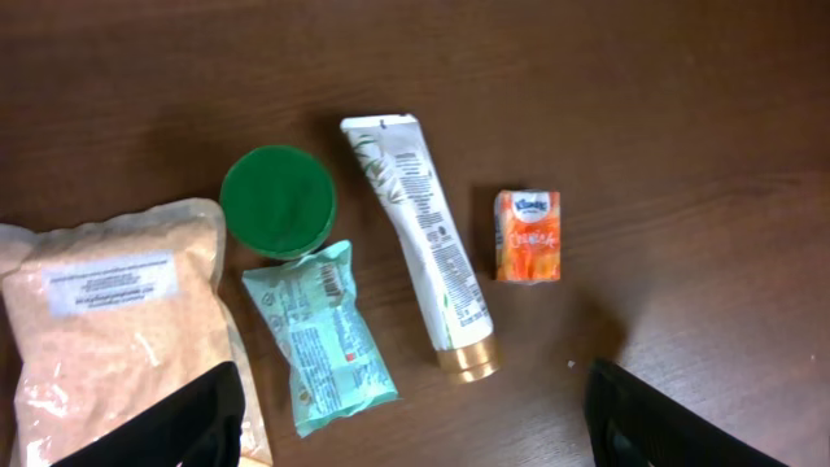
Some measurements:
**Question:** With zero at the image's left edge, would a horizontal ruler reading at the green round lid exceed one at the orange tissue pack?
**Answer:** no

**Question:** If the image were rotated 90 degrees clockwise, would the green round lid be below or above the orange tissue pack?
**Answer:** above

